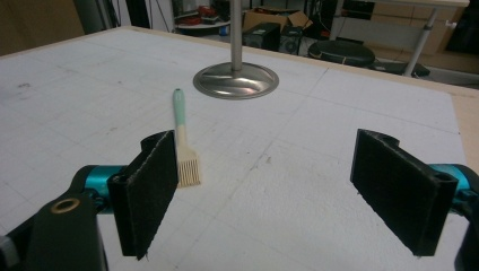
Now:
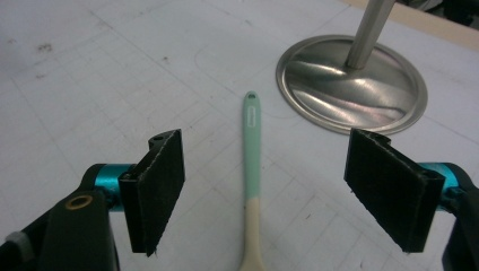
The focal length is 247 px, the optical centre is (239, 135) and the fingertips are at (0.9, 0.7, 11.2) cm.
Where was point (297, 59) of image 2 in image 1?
[205, 74]
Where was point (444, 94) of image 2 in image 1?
[288, 79]
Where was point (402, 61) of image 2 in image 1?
[264, 68]
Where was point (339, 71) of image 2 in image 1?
[229, 76]
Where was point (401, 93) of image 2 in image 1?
[264, 80]
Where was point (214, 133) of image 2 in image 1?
[156, 108]
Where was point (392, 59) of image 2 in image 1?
[257, 67]
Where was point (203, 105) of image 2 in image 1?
[148, 98]
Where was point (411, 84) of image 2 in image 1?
[269, 76]
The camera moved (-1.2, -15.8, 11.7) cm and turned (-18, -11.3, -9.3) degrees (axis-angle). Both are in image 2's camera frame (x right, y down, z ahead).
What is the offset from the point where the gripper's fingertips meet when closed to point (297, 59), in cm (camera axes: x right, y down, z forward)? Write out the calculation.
In image 1: (205, 74)
Lens distortion: small
Corrected for the turn = (205, 74) rotated by (18, 11.3, 9.3) degrees = (272, -19)
Disparity in y = -19 − 59 = -78 px
Pixels from centre = -19 − 135 = -154 px
Depth = (focal length × move down − pixels from centre × move ahead) / disparity = (247 × (-15.8) − (-154) × 11.7) / (-78) = (-3902.6 − (-1801.8)) / (-78) = -2100.8 / (-78) = 26.9 cm
Right of the camera = (x − centre x) × depth / focal length = (297 − 239) × 26.9 / 247 = 6.3 cm
Down from the camera = (y − centre y) × depth / focal length = (59 − 135) × 26.9 / 247 = -8.3 cm
From the fingertips = (right, down, depth) − fingertips = (6.3, -8.3, 26.9) − (0.9, 0.7, 11.2) = (5.4, -9.0, 15.7) cm
Would the fingertips close on that exact spot? no
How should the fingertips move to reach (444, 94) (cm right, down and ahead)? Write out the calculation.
In image 1: (288, 79)
Lens distortion: small
Corrected for the turn = (288, 79) rotated by (18, 11.3, 9.3) degrees = (370, -4)
Disparity in y = -4 − 94 = -98 px
Pixels from centre = -4 − 135 = -139 px
Depth = (focal length × move down − pixels from centre × move ahead) / disparity = (247 × (-15.8) − (-139) × 11.7) / (-98) = (-3902.6 − (-1626.3)) / (-98) = -2276.3 / (-98) = 23.2 cm
Right of the camera ≈ 19.5 cm
Down from the camera ≈ -3.9 cm
From the fingertips = (right, down, depth) − fingertips = (19.5, -3.9, 23.2) − (0.9, 0.7, 11.2) = (18.6, -4.6, 12.0) cm
Would the fingertips close on that exact spot? no
